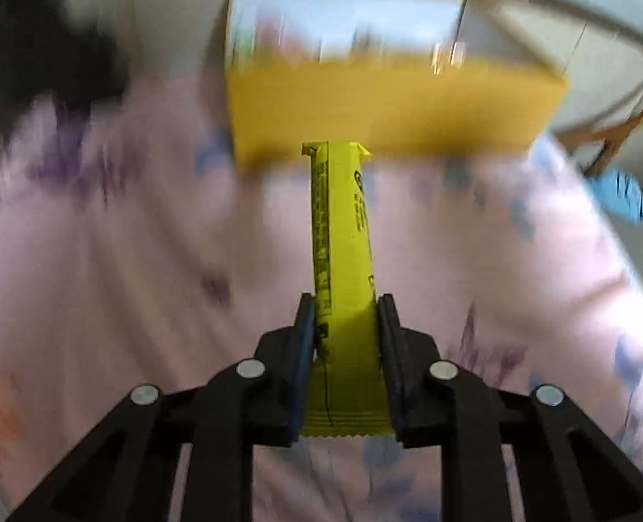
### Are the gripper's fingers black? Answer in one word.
Yes

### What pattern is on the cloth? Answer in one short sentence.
The cloth has a blurry print of purple and blue plant- or butterfly-like shapes.

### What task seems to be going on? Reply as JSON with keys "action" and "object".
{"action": "gripping", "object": "wrapped packet"}

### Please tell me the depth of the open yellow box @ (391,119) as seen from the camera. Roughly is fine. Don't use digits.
Eleven inches

